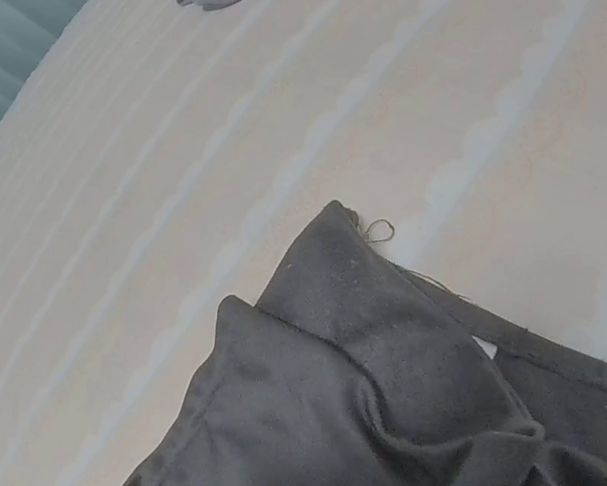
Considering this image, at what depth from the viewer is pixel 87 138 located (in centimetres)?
39.7

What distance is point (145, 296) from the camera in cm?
22.2

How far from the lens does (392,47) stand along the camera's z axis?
0.22 meters

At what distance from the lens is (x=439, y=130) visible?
18.1 centimetres

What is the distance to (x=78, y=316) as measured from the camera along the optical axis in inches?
9.94

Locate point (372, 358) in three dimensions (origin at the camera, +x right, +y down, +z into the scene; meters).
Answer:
(0.026, 0.040, 0.138)

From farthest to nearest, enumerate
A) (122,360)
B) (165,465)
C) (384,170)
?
(122,360)
(384,170)
(165,465)

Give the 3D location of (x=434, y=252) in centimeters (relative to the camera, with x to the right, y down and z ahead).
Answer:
(5.1, 0.2, 15.4)

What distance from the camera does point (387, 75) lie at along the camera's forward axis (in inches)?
8.40

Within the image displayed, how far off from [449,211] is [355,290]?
5.2 centimetres

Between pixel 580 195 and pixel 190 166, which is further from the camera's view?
pixel 190 166

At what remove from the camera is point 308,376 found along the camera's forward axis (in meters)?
0.14

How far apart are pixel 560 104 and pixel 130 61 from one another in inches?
17.25

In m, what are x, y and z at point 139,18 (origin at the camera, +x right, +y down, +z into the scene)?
(-0.213, -0.329, 0.515)

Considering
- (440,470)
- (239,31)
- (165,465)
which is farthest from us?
(239,31)

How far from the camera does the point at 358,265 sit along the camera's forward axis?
0.14m

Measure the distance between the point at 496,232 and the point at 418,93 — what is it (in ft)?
0.29

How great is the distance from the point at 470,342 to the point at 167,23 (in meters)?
0.47

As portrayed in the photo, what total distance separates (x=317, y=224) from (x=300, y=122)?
0.306 ft

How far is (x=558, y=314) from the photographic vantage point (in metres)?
0.12

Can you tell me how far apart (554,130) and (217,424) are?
0.617 feet

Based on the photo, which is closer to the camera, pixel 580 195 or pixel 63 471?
pixel 580 195

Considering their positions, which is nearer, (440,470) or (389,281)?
(440,470)
